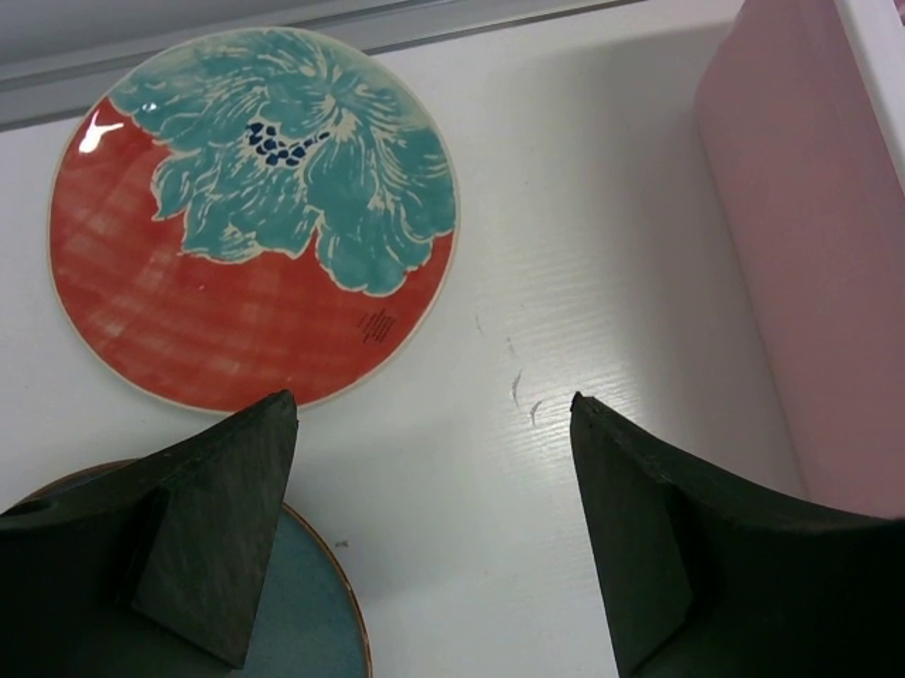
| the blue flower length estimate (mm) | 183 |
| nearest pick (the blue flower, the darker teal plate) | darker teal plate |
| the blue flower_width (mm) | 125 |
